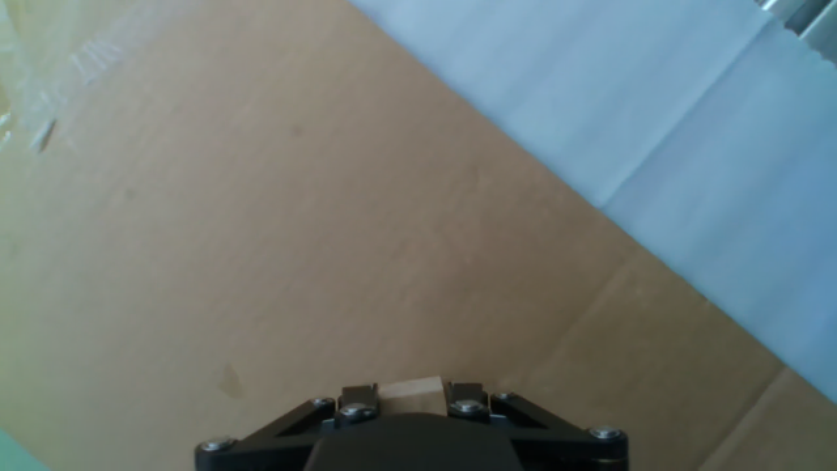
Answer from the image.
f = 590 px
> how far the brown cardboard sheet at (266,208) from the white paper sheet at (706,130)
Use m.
Just about 0.220m.
